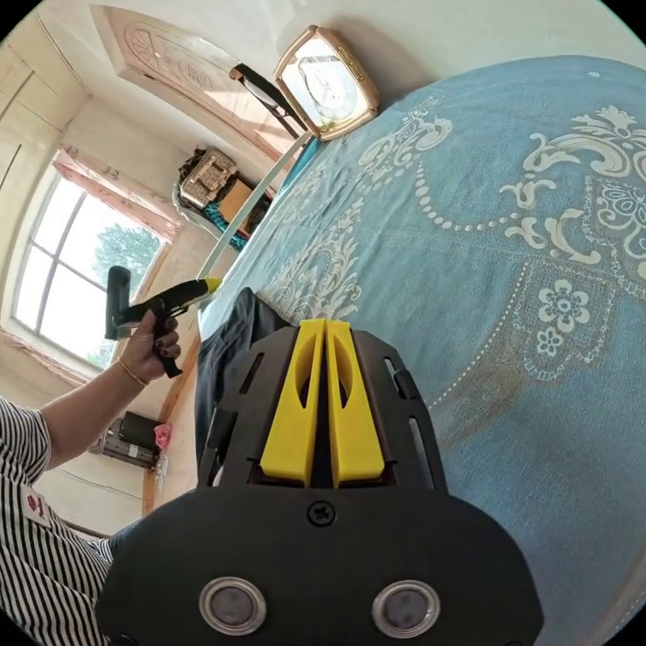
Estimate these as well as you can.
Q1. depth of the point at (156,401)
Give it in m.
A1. That's 3.392 m.

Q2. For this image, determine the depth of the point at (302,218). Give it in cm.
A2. Approximately 63.4 cm.

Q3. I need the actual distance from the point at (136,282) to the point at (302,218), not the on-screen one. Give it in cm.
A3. Best guess: 350.8 cm.

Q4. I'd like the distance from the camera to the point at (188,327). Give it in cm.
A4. The camera is 344.2 cm from the point at (188,327).

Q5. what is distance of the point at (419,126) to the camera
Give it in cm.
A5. Depth: 40.9 cm.

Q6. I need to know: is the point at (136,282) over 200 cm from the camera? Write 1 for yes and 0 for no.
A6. 1

